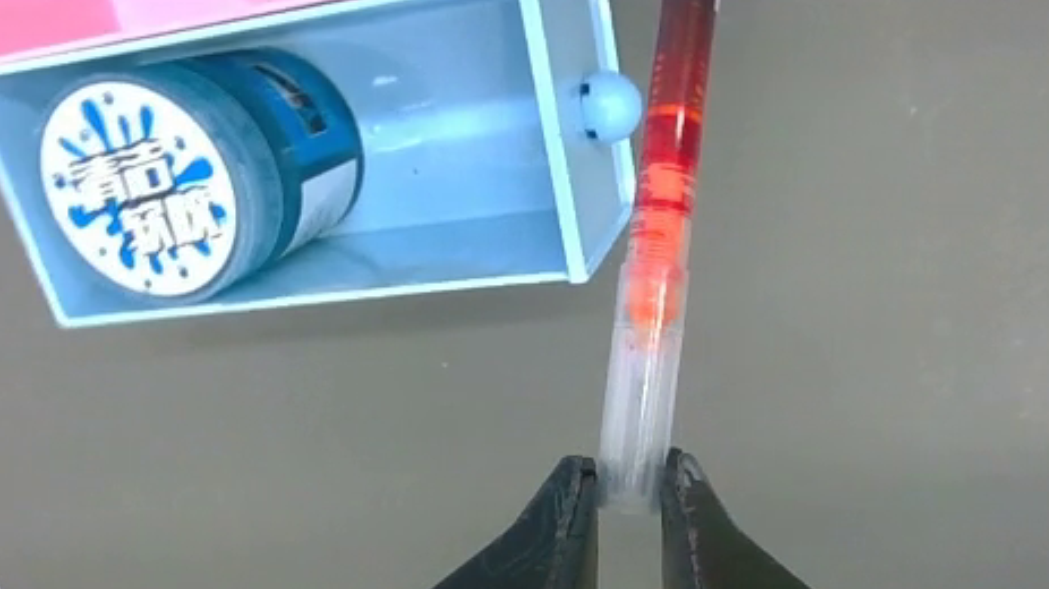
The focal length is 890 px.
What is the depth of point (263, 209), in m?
0.239
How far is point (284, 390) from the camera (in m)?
0.340
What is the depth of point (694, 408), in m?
0.309
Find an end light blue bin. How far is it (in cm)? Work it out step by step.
Pixel: (472, 80)
Edge pixels: (17, 224), (631, 110)
Size in pixels = sqrt((631 - 17)^2 + (224 - 110)^2) = 624 px
Real size: about 17.8 cm
Distance = focal length * real size / size in pixels = 890 * 17.8 / 624 = 25.4 cm
